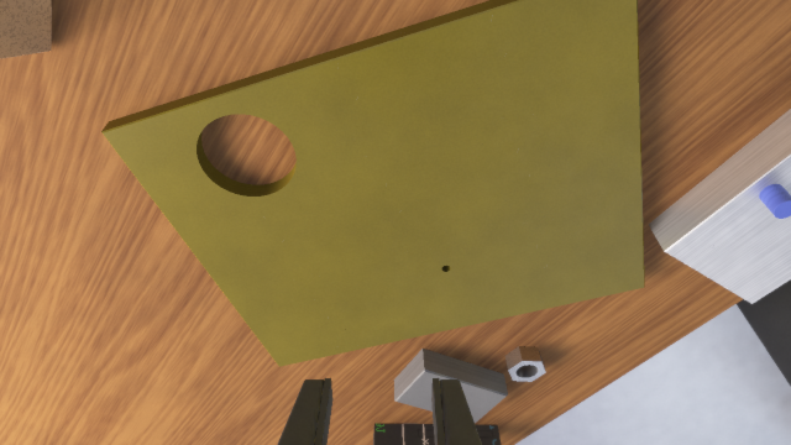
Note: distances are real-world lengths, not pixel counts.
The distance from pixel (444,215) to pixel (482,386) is 12 centimetres.
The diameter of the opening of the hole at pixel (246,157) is 4 centimetres.
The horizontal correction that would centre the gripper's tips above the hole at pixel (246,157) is 5 centimetres.
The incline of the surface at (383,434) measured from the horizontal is 90°.
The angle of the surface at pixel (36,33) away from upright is 32°.
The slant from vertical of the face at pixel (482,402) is 90°.
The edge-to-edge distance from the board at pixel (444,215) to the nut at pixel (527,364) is 4 centimetres.
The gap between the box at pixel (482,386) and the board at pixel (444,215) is 2 centimetres.
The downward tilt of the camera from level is 50°.
